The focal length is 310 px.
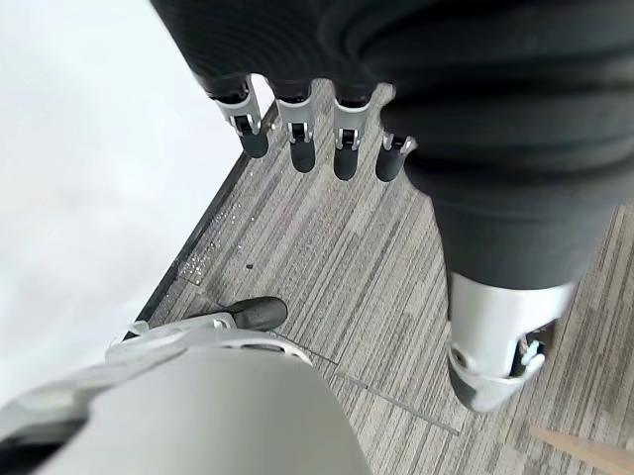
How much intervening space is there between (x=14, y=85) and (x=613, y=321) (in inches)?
44.28

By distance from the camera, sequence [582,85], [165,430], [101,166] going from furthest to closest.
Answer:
1. [101,166]
2. [165,430]
3. [582,85]

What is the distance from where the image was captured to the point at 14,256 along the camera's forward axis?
0.332 metres

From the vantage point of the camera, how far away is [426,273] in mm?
669

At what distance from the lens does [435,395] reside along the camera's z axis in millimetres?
641

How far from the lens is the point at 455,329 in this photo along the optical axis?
3.14 inches

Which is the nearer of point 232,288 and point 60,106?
point 60,106

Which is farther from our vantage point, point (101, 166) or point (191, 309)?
point (191, 309)

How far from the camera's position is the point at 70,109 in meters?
0.314

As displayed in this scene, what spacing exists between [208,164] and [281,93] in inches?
18.54

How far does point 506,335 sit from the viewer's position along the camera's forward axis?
0.225 ft

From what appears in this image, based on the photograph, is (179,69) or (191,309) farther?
(191,309)

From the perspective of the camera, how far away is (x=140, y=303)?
0.583 m

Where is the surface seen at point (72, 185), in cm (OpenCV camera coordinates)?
(-28.6, -7.8, 35.2)

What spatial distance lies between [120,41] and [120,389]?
352 millimetres

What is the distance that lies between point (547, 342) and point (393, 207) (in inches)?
24.61

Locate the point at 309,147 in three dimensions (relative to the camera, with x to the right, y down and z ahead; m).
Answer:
(-0.009, -0.062, 0.180)

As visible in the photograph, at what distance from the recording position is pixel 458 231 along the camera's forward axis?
0.060 metres

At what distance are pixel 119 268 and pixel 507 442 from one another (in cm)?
81.4

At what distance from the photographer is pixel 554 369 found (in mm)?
692

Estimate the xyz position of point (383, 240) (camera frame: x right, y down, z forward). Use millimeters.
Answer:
(126, -29, 659)

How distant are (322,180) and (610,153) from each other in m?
0.628

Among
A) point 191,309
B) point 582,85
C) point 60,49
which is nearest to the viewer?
point 582,85
